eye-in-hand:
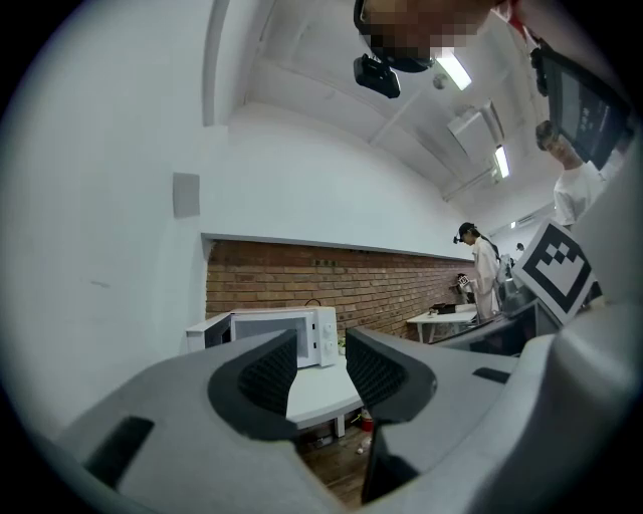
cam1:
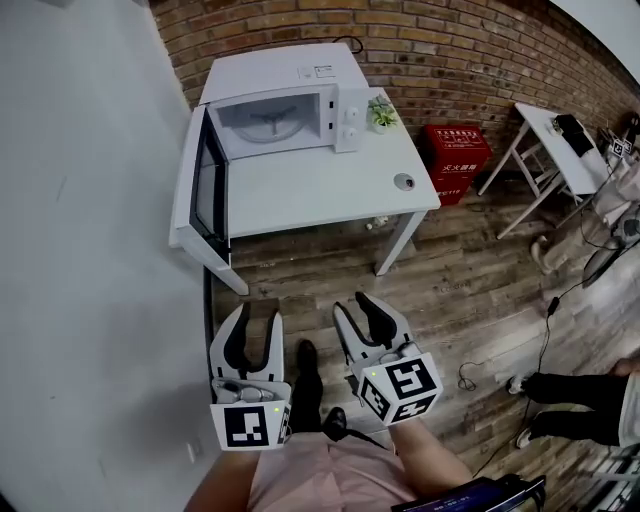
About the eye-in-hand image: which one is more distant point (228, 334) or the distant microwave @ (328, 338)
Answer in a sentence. It's the distant microwave @ (328, 338).
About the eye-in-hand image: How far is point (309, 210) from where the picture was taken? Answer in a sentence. The depth is 40.7 inches.
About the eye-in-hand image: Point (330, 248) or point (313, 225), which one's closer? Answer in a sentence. It looks like point (313, 225) is nearer.
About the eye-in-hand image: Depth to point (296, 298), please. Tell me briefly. Estimated at 37.9 inches.
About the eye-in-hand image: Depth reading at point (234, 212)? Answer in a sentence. Its depth is about 31.5 inches.
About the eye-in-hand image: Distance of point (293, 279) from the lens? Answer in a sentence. I'd say 39.1 inches.
